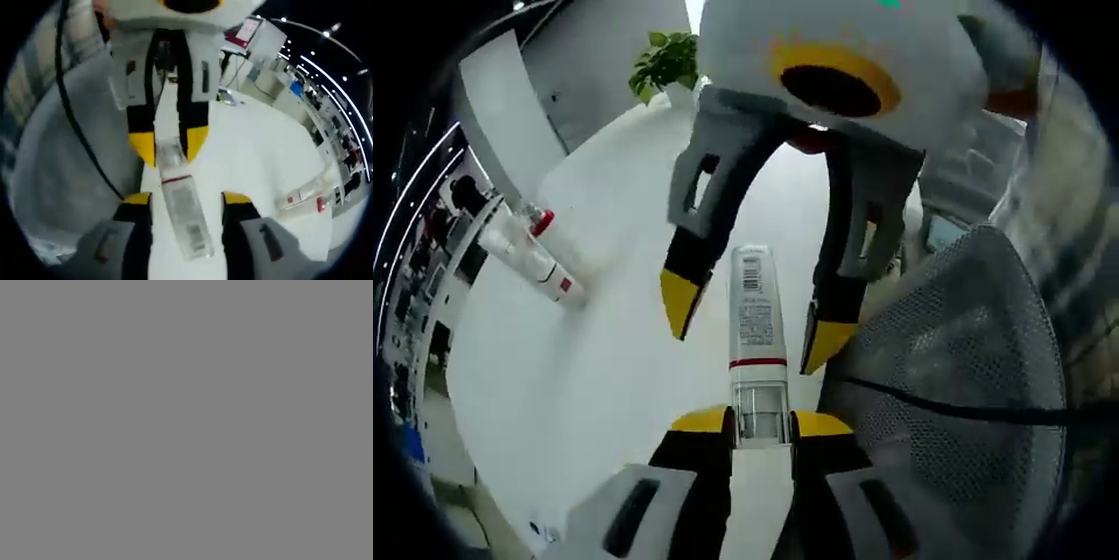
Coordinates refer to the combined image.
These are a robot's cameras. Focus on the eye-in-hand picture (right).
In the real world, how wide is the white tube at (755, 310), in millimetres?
26 mm

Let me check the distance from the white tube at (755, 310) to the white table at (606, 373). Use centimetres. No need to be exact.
22 cm

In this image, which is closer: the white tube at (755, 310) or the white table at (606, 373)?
The white tube

